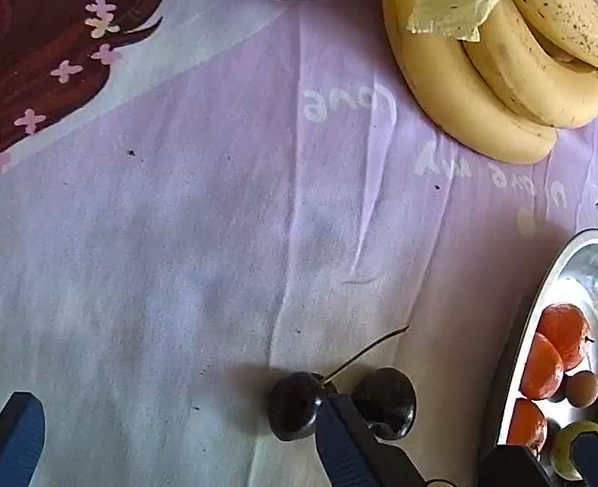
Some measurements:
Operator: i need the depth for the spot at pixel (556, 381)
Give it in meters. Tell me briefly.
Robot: The spot at pixel (556, 381) lies at roughly 0.318 meters from the camera.
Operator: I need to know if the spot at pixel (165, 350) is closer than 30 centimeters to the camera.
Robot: Yes.
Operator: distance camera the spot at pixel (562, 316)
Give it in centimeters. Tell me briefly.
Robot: In camera coordinates, the spot at pixel (562, 316) has a depth of 34.8 centimeters.
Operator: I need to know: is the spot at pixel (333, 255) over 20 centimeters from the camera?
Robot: Yes.
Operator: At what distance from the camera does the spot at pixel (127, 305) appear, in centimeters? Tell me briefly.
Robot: Seen from the camera, the spot at pixel (127, 305) lies at a depth of 19.5 centimeters.
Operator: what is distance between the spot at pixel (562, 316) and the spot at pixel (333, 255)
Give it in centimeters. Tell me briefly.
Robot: Straight-line distance, the spot at pixel (562, 316) to the spot at pixel (333, 255): 23.4 centimeters.
